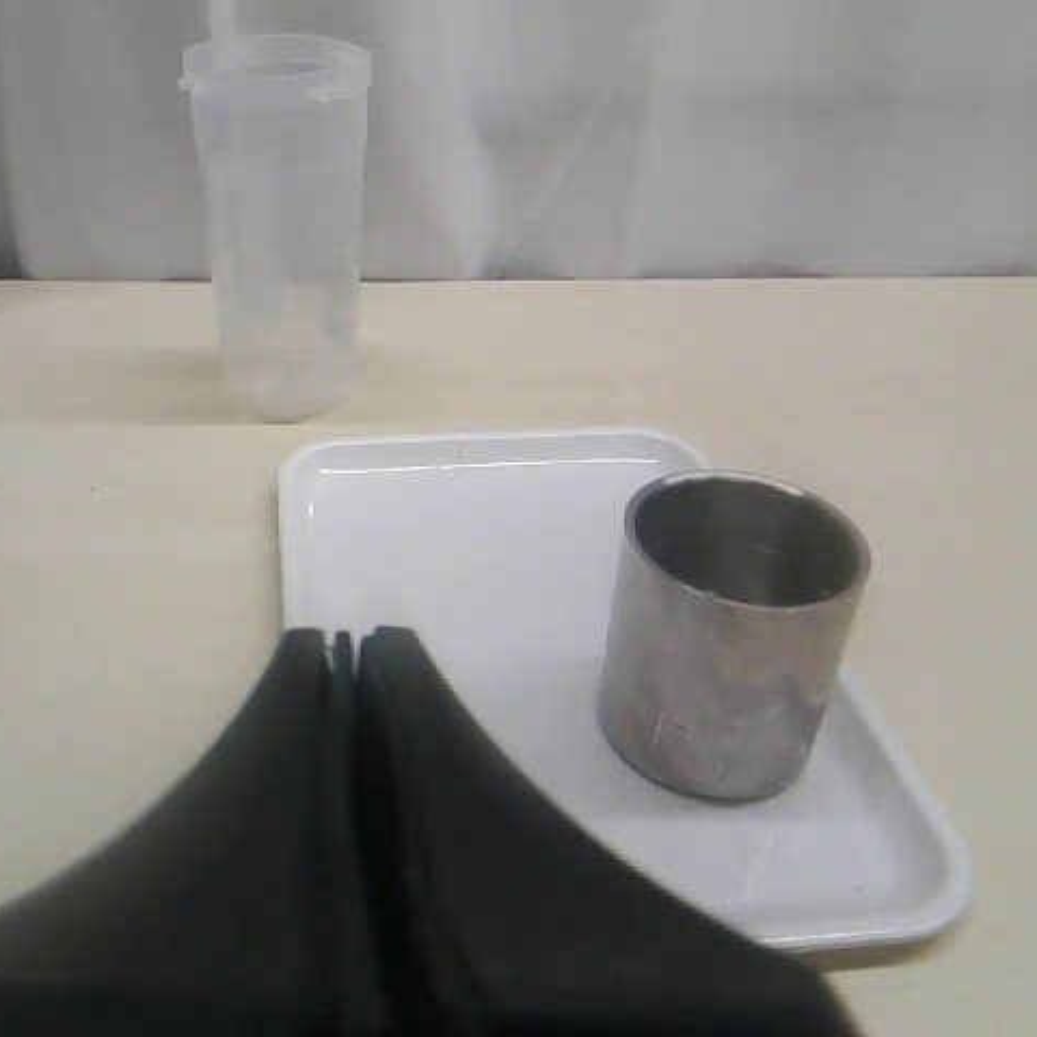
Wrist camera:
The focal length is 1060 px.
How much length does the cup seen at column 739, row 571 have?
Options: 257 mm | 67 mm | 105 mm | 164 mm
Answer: 105 mm
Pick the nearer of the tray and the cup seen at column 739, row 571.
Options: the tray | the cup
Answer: the cup
